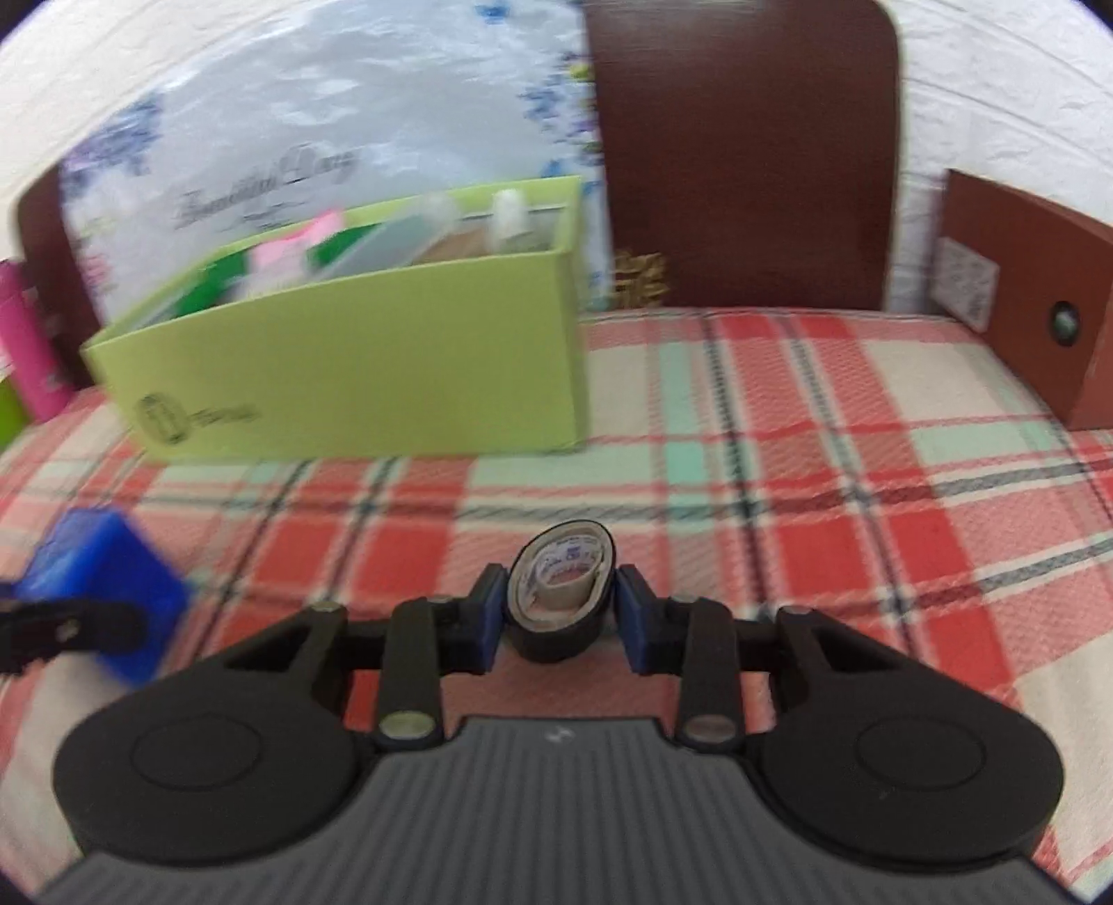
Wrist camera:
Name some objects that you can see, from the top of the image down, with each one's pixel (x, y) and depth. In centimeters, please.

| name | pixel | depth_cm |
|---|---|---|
| brown wooden chair | [750, 147] | 26.6 |
| white plastic bottle | [509, 230] | 29.5 |
| green box | [481, 355] | 18.9 |

